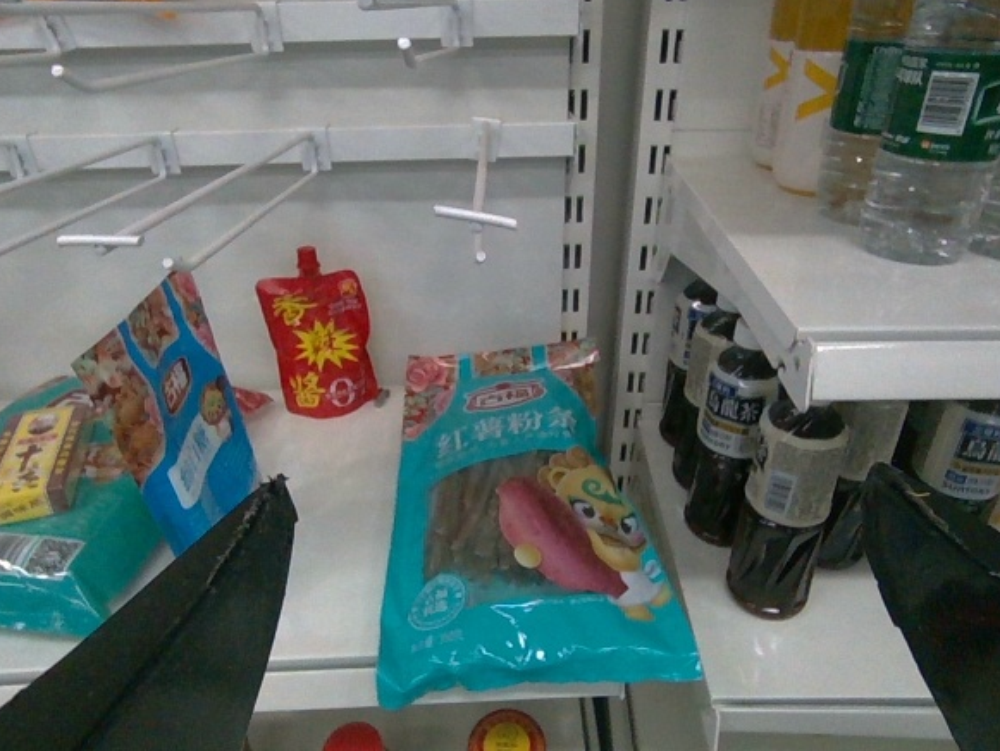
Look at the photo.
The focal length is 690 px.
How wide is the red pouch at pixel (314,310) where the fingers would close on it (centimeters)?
9.3
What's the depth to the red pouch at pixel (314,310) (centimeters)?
65.2
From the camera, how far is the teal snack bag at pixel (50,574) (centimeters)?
45.1
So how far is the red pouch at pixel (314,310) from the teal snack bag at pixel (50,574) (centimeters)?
29.7
